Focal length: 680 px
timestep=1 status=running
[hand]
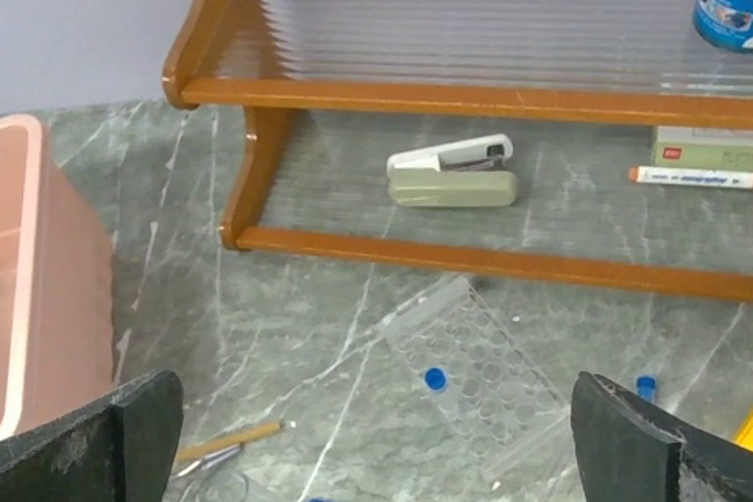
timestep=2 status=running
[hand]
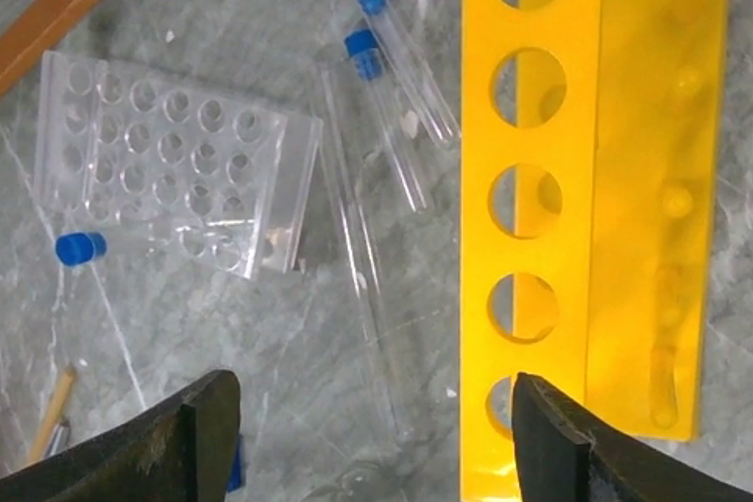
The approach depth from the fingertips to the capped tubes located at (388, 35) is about 7.7 in.
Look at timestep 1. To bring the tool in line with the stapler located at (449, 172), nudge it right.
